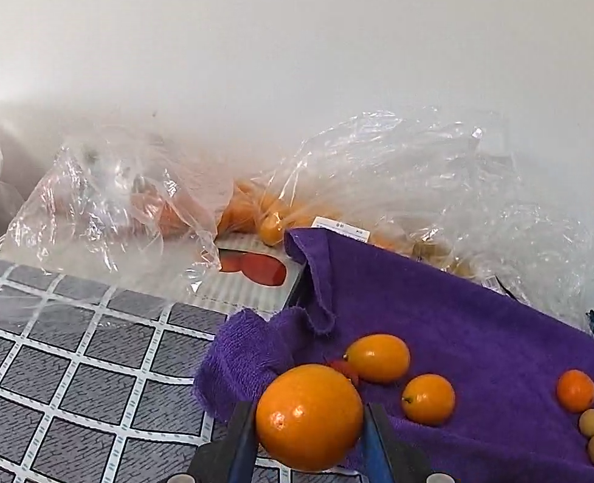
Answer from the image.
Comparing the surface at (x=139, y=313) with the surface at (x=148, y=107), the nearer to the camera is the surface at (x=139, y=313).
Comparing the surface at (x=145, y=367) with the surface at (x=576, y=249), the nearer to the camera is the surface at (x=145, y=367).
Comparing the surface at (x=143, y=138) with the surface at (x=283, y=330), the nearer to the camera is the surface at (x=283, y=330).
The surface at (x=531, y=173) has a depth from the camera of 433 millimeters.
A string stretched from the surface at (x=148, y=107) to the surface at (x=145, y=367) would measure 349 millimeters.
